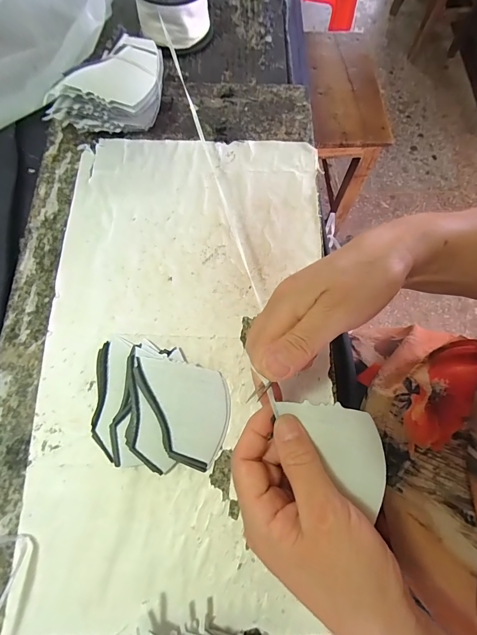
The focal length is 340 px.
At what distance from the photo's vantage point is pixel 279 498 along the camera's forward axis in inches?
7.96

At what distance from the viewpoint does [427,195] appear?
1.27 meters

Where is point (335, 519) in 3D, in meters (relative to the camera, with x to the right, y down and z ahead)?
(0.052, 0.108, 0.179)

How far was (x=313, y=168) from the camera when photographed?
0.37m

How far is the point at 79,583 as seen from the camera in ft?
0.80

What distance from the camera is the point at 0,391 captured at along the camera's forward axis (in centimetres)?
28.4

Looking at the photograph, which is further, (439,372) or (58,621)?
(439,372)

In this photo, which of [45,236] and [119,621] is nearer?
[119,621]

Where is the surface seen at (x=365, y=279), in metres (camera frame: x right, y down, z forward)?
(0.076, -0.023, 0.202)

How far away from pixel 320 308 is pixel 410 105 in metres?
1.66

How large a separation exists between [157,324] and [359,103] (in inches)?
28.10

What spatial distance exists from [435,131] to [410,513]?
1582mm

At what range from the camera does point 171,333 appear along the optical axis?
0.30 metres

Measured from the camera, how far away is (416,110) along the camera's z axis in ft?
4.63

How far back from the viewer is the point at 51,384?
0.29 m

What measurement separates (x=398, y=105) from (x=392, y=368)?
1.50m

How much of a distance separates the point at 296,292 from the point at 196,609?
0.24 meters

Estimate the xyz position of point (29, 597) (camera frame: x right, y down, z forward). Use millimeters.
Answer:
(-148, 199, 238)

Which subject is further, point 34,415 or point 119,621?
point 34,415

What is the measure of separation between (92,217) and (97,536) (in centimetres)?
28.4

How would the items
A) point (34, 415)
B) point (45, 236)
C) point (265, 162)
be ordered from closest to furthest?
point (34, 415) < point (45, 236) < point (265, 162)

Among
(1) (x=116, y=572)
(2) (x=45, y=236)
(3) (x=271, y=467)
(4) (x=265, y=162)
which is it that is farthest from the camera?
(4) (x=265, y=162)

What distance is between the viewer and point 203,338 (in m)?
0.30
